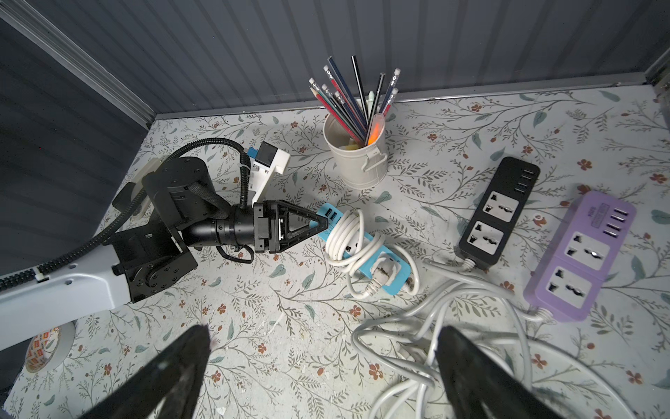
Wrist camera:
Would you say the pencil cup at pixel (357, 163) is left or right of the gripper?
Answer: Right!
